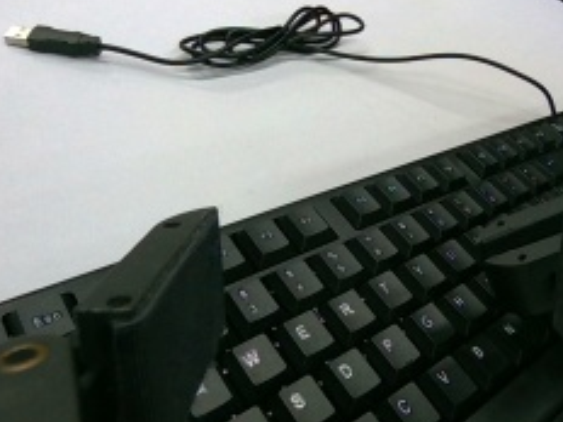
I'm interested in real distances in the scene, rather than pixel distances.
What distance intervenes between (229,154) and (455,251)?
0.391ft

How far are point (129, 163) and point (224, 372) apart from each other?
12.2cm

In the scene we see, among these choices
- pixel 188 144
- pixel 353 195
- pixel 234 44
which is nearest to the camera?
pixel 353 195

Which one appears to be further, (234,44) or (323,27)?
(323,27)

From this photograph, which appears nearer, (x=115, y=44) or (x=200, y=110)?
(x=200, y=110)

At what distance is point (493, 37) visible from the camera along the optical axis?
0.44 meters

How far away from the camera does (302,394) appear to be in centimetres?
15.8

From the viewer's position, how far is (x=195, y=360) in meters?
0.09

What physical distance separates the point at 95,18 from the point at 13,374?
1.016 feet

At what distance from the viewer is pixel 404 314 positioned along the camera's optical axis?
19.0cm

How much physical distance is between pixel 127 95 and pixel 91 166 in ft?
0.19

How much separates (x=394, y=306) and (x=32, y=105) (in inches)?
7.65

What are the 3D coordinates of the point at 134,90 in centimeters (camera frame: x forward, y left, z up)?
(28.7, 7.6, 6.3)

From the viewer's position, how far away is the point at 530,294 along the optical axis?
161mm

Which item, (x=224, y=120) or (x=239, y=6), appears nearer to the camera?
(x=224, y=120)

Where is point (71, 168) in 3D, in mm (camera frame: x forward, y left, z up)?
(239, 89, 18)

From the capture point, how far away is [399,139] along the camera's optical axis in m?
0.30

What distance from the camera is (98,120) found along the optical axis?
0.27 m

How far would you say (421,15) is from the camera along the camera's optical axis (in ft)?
1.45

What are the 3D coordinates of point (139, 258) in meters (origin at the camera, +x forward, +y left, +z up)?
(0.085, 0.021, -0.007)

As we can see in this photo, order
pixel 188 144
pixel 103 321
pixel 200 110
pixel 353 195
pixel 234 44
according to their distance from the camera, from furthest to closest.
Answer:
1. pixel 234 44
2. pixel 200 110
3. pixel 188 144
4. pixel 353 195
5. pixel 103 321

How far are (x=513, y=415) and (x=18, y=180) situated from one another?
0.684ft

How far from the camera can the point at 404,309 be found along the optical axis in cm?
18.9
